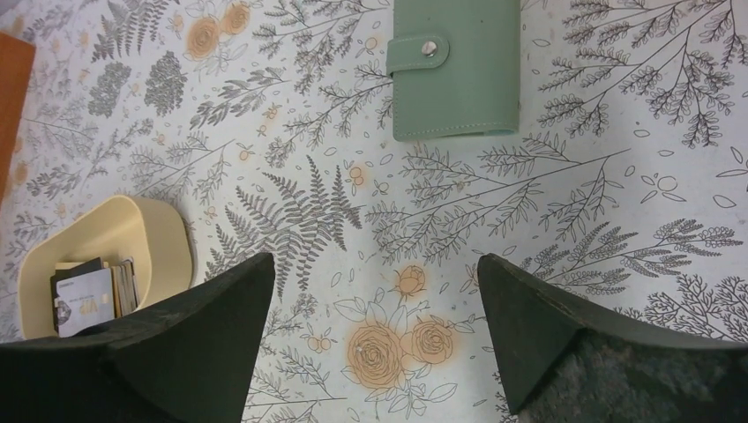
Ignoring left and right, is the beige oval tray at <149, 220> up or down from the floral table cover at <209, 106> in the picture?
Answer:
down
Toward which side of the picture must the floral table cover at <209, 106> be pushed to come into line with the gripper?
Answer:
right
is the beige oval tray at <149, 220> on the left or right of the robot's hand in this shot?
Answer:
left
